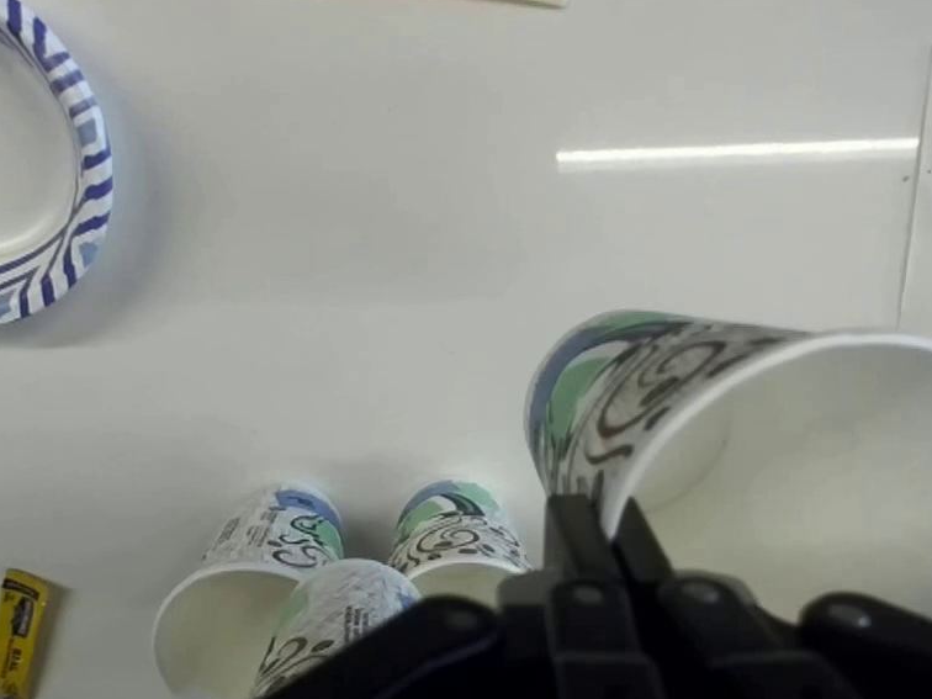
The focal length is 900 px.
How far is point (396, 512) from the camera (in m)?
0.50
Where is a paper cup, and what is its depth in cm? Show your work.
Location: (276, 543)
Edges: (174, 695), (313, 490)
Apparent size = √((313 − 174)² + (695 − 490)²) = 248 px
True size ≈ 12.3 cm
Depth = focal length × true size ÷ apparent size = 900 × 12.3 ÷ 248 = 44.6 cm
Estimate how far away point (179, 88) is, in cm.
40.6
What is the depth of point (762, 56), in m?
0.41
